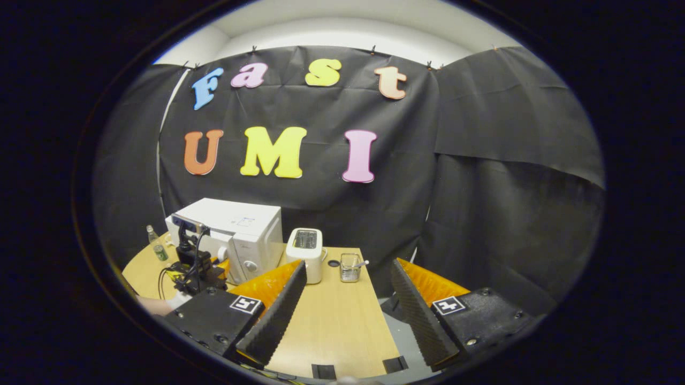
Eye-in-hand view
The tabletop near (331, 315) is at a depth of 42.3cm.
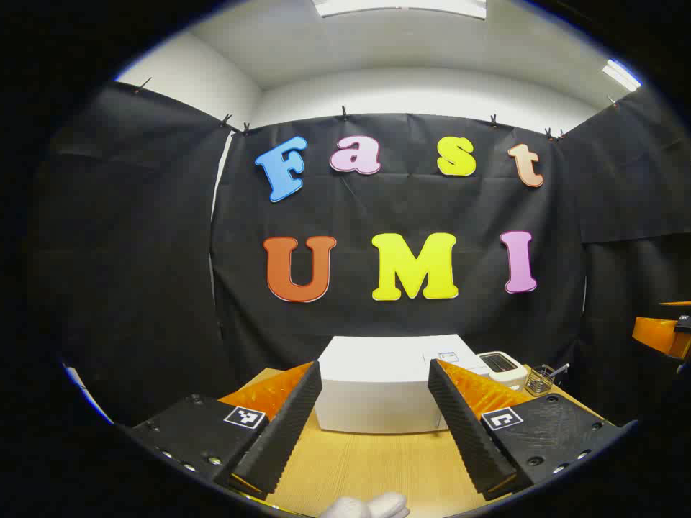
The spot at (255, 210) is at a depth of 95.4cm.
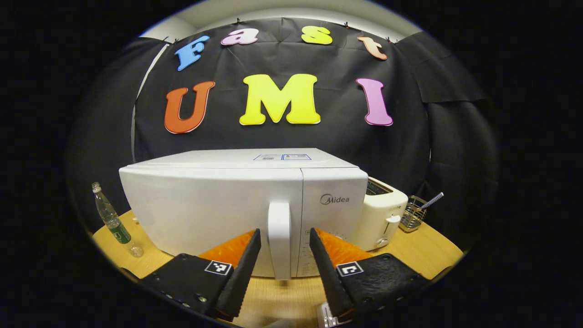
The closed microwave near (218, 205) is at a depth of 13.6cm.
